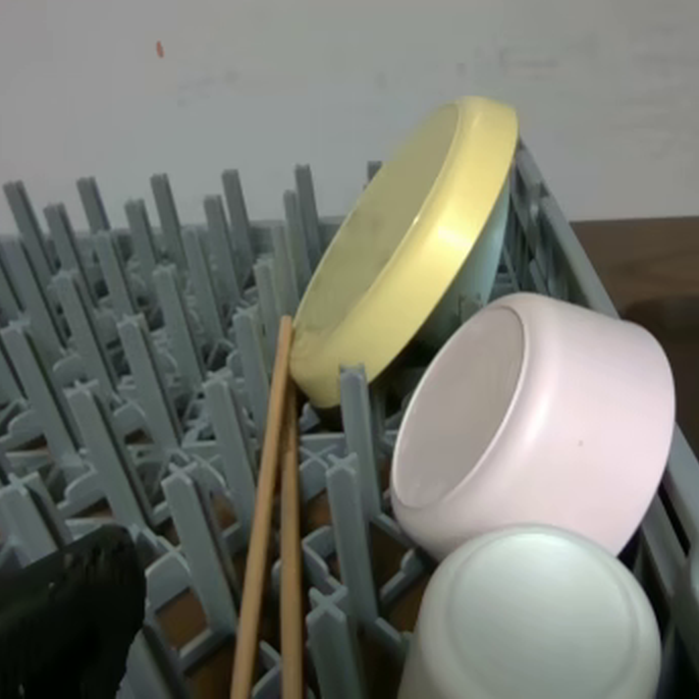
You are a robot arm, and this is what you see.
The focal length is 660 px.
In the wrist cam, what up/down offset separates the end effector's pointing axis from the small cup @ (534, 626)? Use centimetres. 5.7 cm down.
What about the yellow plate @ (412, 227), within 30 cm of the jaw tips? Yes.
how far sideways is the small cup @ (534, 626) from the tool tip
Use centimetres. 2.2 cm to the right.
Would a 6 cm advance of the TCP along its approach vector fall short of the small cup @ (534, 626)? No.
